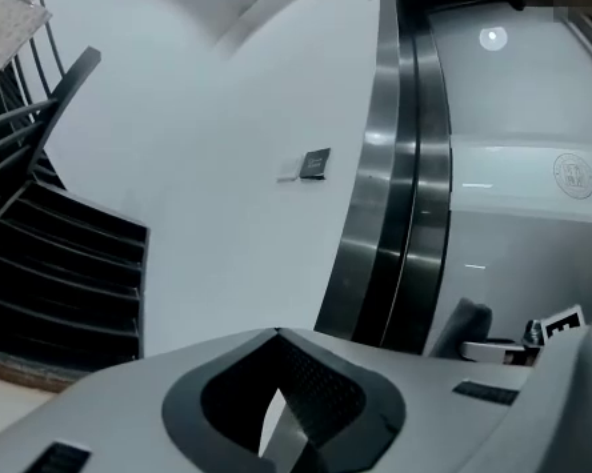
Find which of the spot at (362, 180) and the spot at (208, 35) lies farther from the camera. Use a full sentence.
Between the spot at (362, 180) and the spot at (208, 35), the object deeper in the scene is the spot at (208, 35).
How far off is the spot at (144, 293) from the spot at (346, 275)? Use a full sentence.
The segment joining the spot at (346, 275) and the spot at (144, 293) has a length of 1.58 m.
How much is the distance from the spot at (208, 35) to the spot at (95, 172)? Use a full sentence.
The segment joining the spot at (208, 35) and the spot at (95, 172) has a length of 2.71 m.
